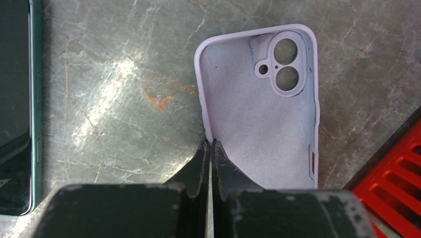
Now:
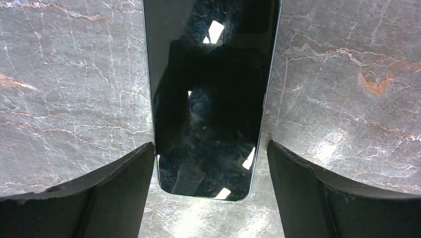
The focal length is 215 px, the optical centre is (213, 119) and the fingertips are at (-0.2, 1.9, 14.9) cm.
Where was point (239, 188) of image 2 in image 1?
[19, 199]
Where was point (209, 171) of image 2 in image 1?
out of view
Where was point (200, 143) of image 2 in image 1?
out of view
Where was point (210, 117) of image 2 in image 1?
out of view
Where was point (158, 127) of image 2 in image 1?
out of view
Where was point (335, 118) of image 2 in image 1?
[125, 129]
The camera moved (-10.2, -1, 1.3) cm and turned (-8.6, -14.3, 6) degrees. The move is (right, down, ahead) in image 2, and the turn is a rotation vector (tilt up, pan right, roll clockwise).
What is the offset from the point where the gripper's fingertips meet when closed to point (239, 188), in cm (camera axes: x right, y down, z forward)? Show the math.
Same point in image 1: (19, 199)
Lens distortion: small
With the camera's turn undone = (19, 199) rotated by (8.6, 14.3, -6) degrees = (111, 168)
Disparity in x = 111 - 239 = -128 px
Pixels from centre = 111 - 213 = -102 px
Depth = (focal length * move right - pixels from centre * move ahead) / disparity = (215 * (-10.2) - (-102) * 1.3) / (-128) = (-2193 - (-132.6)) / (-128) = -2060.4 / (-128) = 16.1 cm
Right of the camera = (x - centre x) * depth / focal length = (239 - 213) * 16.1 / 215 = 1.9 cm
Down from the camera = (y - centre y) * depth / focal length = (188 - 119) * 16.1 / 215 = 5.2 cm
From the fingertips = (right, down, depth) - fingertips = (1.9, 5.2, 16.1) - (-0.2, 1.9, 14.9) = (2.1, 3.3, 1.2) cm
If I closed now, would that point be between the fingertips? no
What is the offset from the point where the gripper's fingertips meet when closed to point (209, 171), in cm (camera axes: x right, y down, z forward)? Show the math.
Same point in image 1: out of view, so can't triangulate
Estimated depth: about 15.8 cm
Right of the camera = (x - centre x) * depth / focal length = (209 - 213) * 15.8 / 215 = -0.3 cm
Down from the camera = (y - centre y) * depth / focal length = (171 - 119) * 15.8 / 215 = 3.8 cm
From the fingertips = (right, down, depth) - fingertips = (-0.3, 3.8, 15.8) - (-0.2, 1.9, 14.9) = (-0.1, 1.9, 0.9) cm
If I closed now, would that point be between the fingertips? no
